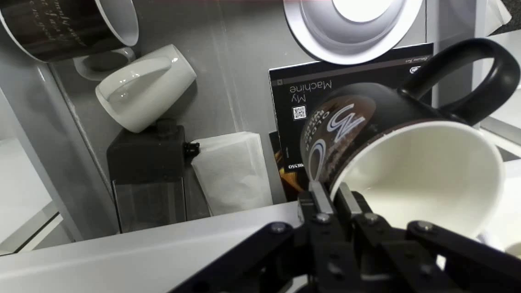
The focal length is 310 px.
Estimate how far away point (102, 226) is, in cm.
47.4
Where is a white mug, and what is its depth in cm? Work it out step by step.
Position in the image: (148, 87)
Opposite edges: (109, 115), (185, 59)
Size in pixels = √((185 − 109)² + (115 − 59)²) = 94 px
Actual size ≈ 10.7 cm
Depth = focal length × actual size ÷ size in pixels = 310 × 10.7 ÷ 94 = 35.3 cm
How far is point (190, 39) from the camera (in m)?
0.393
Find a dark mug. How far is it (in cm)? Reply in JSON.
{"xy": [65, 27], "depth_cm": 31.1}
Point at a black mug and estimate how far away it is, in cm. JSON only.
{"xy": [405, 156], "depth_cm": 20.9}
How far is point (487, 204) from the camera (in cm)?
17.2
